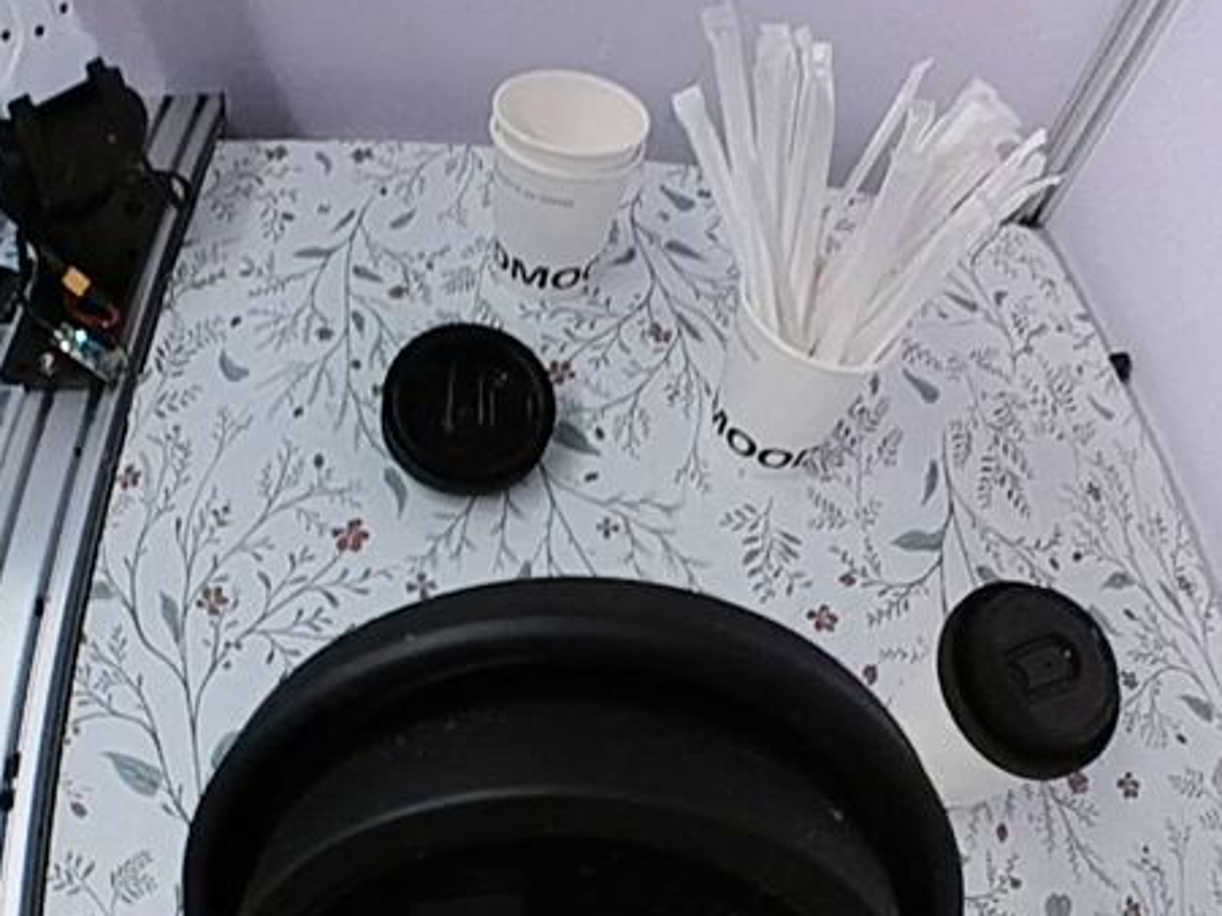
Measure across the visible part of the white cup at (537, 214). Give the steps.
True size: about 6.9 cm
Opposite edges: (494, 208), (612, 226)
Size in pixels = sqrt((612 - 494)^2 + (226 - 208)^2) = 119 px
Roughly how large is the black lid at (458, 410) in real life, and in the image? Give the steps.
True size: about 8.7 cm
Opposite edges: (383, 410), (554, 410)
Size in pixels = 554 - 383 = 171 px
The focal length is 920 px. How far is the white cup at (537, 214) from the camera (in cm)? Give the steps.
Depth = focal length * true size / size in pixels = 920 * 6.9 / 119 = 53.3 cm
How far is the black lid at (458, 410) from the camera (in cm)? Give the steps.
Depth = focal length * true size / size in pixels = 920 * 8.7 / 171 = 46.8 cm
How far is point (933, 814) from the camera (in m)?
0.087
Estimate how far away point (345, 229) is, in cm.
57.6
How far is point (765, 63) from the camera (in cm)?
37.3
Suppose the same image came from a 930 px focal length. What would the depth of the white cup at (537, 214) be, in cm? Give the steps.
Depth = focal length * true size / size in pixels = 930 * 6.9 / 119 = 53.9 cm
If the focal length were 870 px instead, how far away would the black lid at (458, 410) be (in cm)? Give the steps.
Depth = focal length * true size / size in pixels = 870 * 8.7 / 171 = 44.3 cm
